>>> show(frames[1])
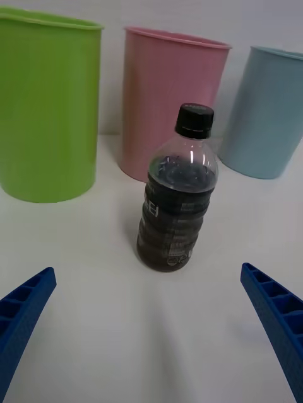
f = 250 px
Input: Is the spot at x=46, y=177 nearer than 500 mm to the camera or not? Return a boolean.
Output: True
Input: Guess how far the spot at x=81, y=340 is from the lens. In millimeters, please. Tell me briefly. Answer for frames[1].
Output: The camera is 214 mm from the spot at x=81, y=340.
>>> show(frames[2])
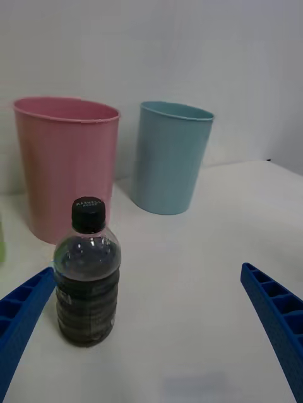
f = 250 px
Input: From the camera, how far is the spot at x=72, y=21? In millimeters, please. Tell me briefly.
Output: Looks like 449 mm.
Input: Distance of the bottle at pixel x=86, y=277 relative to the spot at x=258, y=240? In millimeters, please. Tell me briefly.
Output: 416 mm or so.
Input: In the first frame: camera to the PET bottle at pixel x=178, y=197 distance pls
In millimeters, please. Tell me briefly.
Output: Somewhere near 226 mm.
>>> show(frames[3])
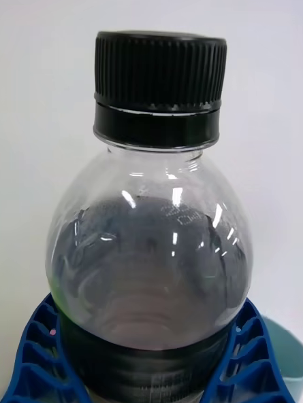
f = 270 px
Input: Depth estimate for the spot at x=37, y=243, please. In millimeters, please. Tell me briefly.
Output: Somewhere near 394 mm.
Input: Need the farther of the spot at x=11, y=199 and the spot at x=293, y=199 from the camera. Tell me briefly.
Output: I'd go with the spot at x=293, y=199.
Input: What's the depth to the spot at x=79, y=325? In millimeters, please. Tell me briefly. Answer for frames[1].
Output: Roughly 225 mm.
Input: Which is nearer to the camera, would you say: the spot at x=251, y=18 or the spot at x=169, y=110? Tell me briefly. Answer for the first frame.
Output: The spot at x=169, y=110 sits closer.
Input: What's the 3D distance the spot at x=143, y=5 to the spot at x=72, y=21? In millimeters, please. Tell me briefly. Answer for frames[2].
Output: The distance is about 151 mm.
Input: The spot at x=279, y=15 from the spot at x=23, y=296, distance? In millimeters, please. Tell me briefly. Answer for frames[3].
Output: Looks like 585 mm.
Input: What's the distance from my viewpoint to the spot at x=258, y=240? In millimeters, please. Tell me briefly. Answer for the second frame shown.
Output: The camera is 528 mm from the spot at x=258, y=240.
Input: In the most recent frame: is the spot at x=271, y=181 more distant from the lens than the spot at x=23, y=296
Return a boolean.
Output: True
